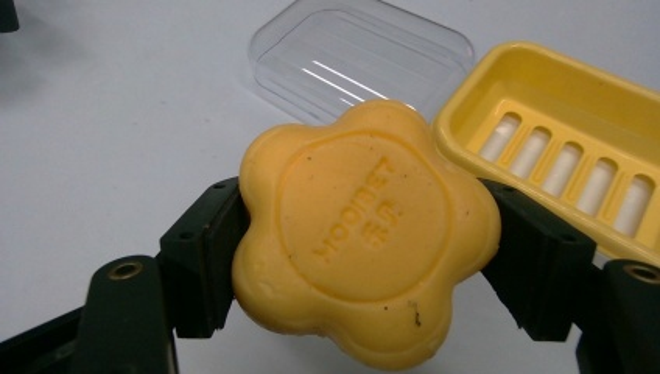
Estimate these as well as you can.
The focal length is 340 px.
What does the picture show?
A black gripper holds an orange flower-shaped soap above a pale surface, with a yellow soap dish and a clear plastic cover nearby.
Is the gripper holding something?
Yes, it is holding an object between its fingers.
Nearer to camera: the flower-shaped orange soap at (366, 234), or the dish at (562, 148)?
The flower-shaped orange soap is closer.
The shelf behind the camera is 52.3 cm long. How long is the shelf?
The shelf is 52.3 cm long.
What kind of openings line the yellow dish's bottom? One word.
Slots
